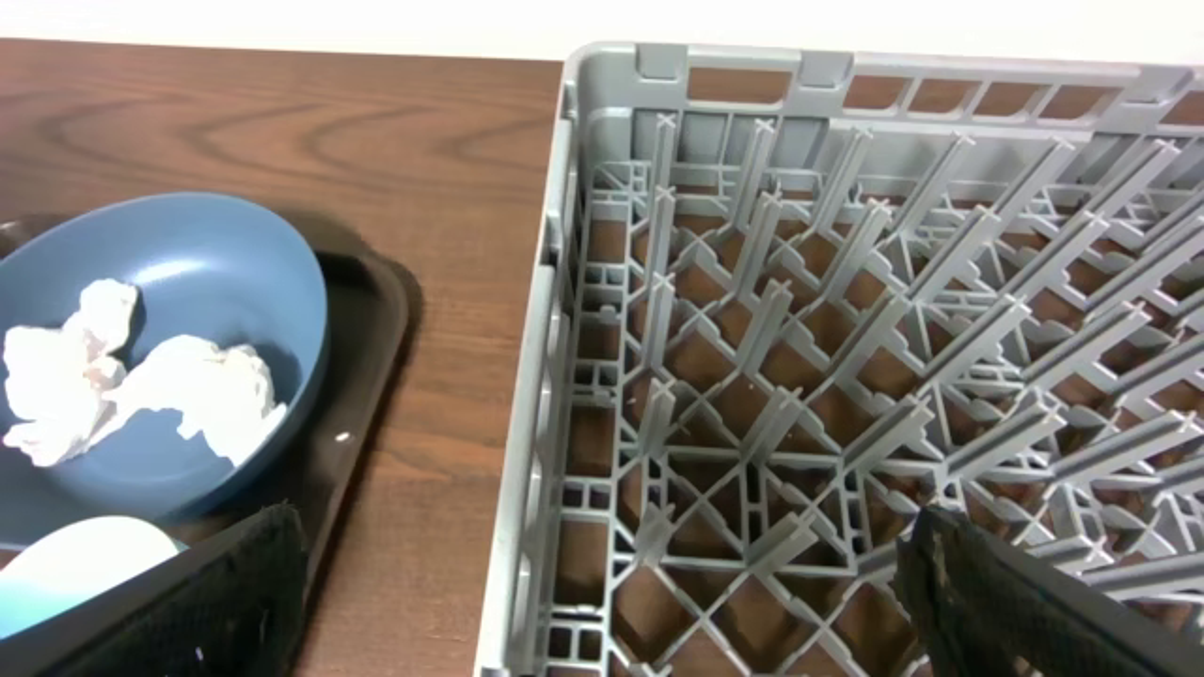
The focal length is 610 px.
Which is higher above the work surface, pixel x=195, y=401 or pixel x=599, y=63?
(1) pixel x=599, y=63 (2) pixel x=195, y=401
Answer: (1)
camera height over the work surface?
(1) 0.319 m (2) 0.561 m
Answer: (1)
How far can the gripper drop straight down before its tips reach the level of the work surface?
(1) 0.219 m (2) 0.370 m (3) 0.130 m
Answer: (1)
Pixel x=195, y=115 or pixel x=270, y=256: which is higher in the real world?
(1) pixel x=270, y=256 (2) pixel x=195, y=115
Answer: (1)
